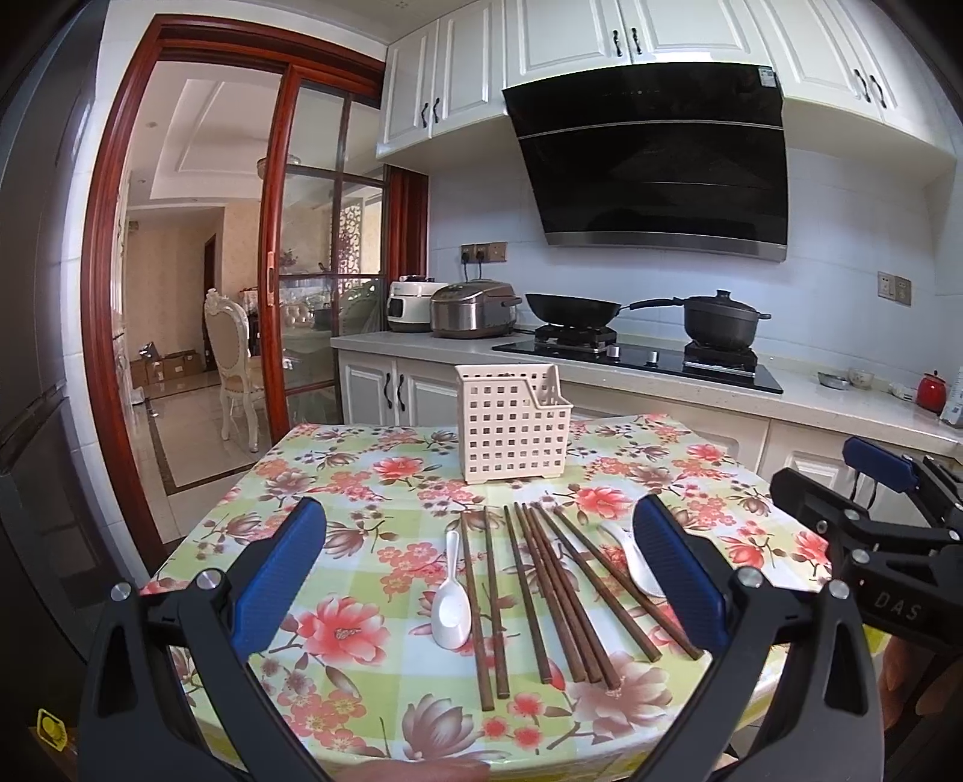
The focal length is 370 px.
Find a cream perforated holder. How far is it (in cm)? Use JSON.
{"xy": [513, 421], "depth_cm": 47.3}
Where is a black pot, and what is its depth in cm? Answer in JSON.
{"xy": [717, 321], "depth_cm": 79.9}
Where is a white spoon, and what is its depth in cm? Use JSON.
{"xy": [449, 606], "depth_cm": 25.9}
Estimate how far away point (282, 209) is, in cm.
126.7
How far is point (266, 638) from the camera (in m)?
0.066
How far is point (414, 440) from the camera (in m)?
0.637
